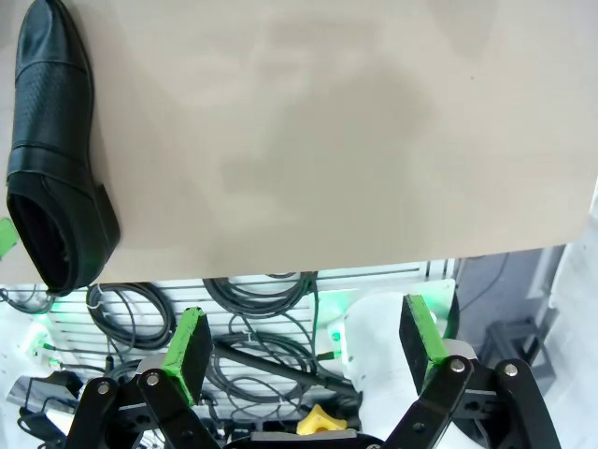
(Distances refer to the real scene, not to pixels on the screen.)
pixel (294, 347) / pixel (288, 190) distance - 39.2 centimetres.
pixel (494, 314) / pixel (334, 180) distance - 168.8 centimetres.
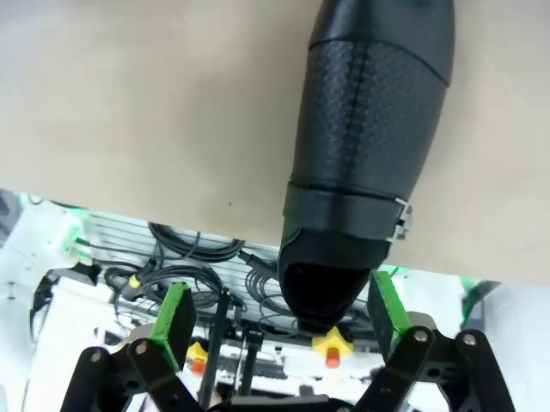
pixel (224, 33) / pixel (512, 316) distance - 204.4 centimetres.
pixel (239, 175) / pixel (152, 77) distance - 10.6 centimetres.
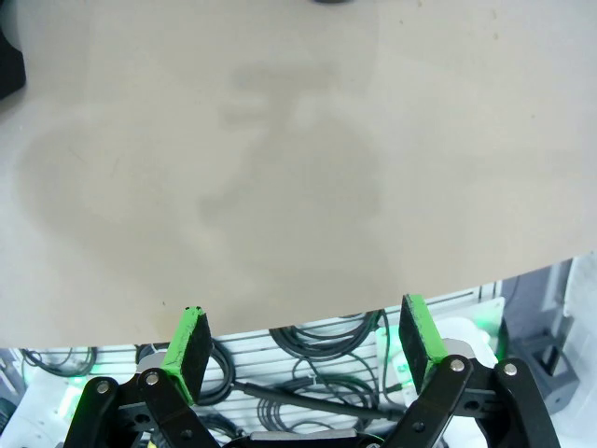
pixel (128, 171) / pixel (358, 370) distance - 49.2 centimetres.
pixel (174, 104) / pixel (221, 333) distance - 23.7 centimetres.
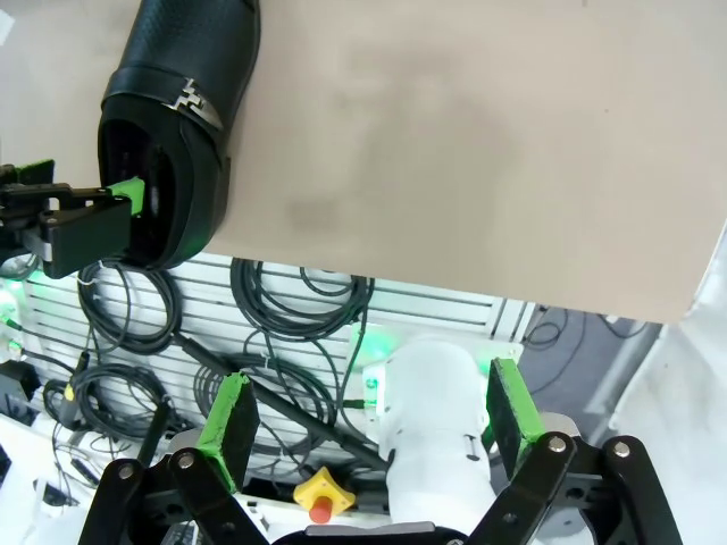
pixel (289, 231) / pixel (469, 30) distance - 21.2 centimetres.
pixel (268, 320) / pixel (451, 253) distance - 29.7 centimetres.
